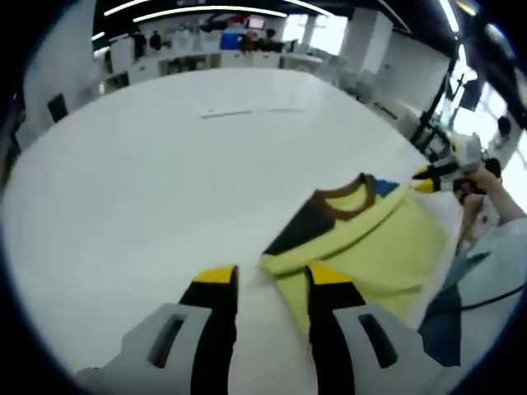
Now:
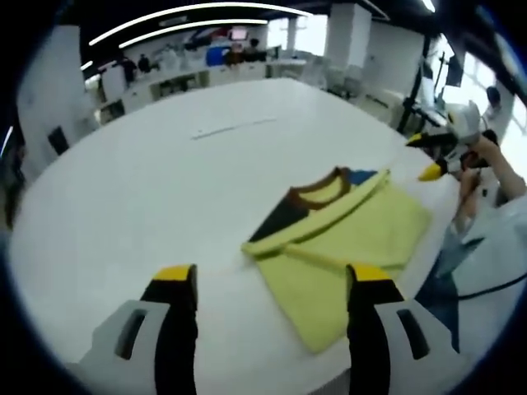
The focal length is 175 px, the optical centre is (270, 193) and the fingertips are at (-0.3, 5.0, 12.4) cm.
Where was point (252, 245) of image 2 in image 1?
[274, 258]
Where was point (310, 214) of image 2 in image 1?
[336, 225]
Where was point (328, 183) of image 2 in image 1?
[354, 191]
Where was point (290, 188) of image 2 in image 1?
[315, 191]
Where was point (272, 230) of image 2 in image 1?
[297, 241]
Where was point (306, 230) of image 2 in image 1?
[334, 246]
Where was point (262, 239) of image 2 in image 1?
[285, 252]
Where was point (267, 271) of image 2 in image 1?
[288, 291]
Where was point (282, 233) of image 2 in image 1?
[308, 246]
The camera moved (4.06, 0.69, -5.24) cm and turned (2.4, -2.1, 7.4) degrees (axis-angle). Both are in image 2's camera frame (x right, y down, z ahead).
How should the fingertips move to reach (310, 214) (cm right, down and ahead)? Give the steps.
Match in image 1: (336, 225)
Lens distortion: too large to triangulate
Depth by eye: about 27.5 cm
Right of the camera: about 6.4 cm
Down from the camera: about 3.4 cm
From the fingertips = (right, down, depth) - fingertips = (6.4, 3.4, 27.5) - (-0.3, 5.0, 12.4) = (6.7, -1.6, 15.1) cm
Is that point where the fingertips would close? no
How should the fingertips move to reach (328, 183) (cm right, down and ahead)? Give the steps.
Match in image 1: (354, 191)
Lens distortion: too large to triangulate
Depth by eye: about 32.5 cm
Right of the camera: about 11.4 cm
Down from the camera: about -1.8 cm
From the fingertips = (right, down, depth) - fingertips = (11.4, -1.8, 32.5) - (-0.3, 5.0, 12.4) = (11.7, -6.8, 20.1) cm
Is that point where the fingertips would close? no
